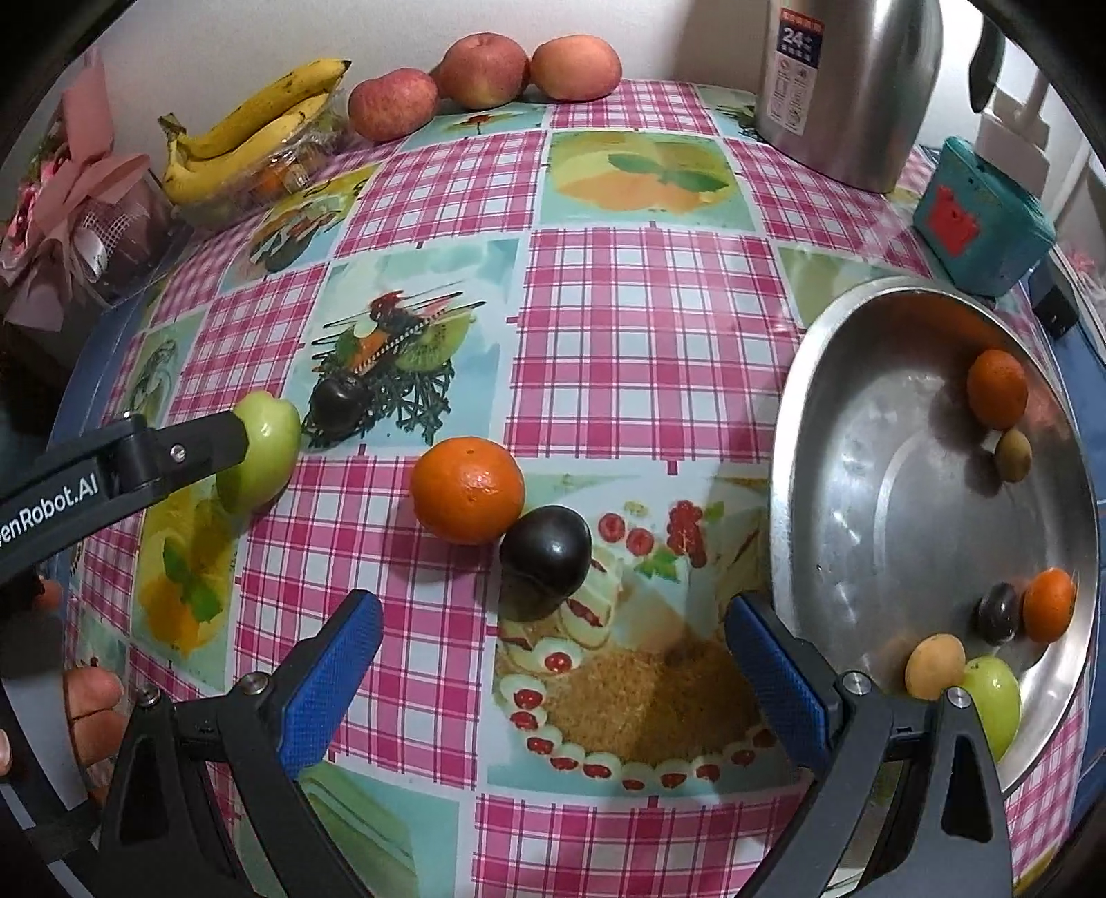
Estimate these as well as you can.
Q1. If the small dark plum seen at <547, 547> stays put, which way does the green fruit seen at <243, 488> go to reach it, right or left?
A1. right

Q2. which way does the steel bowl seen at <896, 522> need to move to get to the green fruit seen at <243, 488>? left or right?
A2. left

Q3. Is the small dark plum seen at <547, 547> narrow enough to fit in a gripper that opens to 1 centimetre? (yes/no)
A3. no

